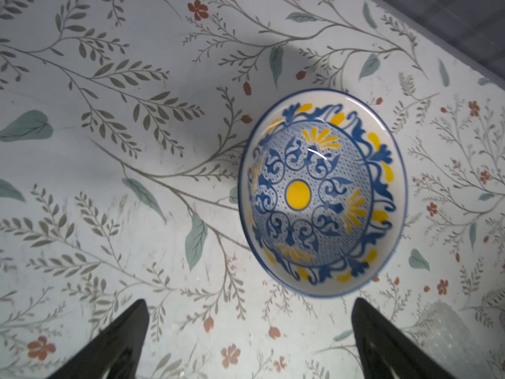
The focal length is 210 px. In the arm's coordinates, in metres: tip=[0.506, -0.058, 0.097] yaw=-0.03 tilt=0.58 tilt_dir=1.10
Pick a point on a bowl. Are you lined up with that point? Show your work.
Bowl: at (323, 178)
Spot straight below the gripper: (221, 261)
Error right in the image ≈ 0.086 m
Error up in the image ≈ 0.064 m
Image right, in the arm's axes = (cos(yaw), sin(yaw)) = (cos(-0.03), sin(-0.03)) = (1.000, -0.030)
Image up, in the arm's axes = (-sin(yaw), cos(yaw)) = (0.030, 1.000)
Move = error right × image right + error up × image up = 0.086 × (1.000, -0.030) + 0.064 × (0.030, 1.000) = (0.088, 0.061) m
New position = tip + move = (0.506, -0.058) + (0.088, 0.061) = (0.594, 0.003) m
Length of the move = √(0.088² + 0.061²) = 0.107 m
Lined up (within 0.02 m)? 0.107 ≥ 0.02, so no
